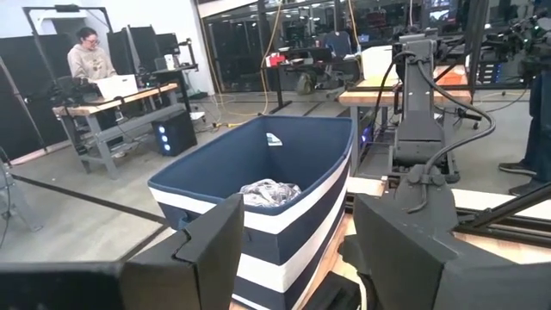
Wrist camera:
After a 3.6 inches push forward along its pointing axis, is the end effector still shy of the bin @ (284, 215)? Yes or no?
Yes
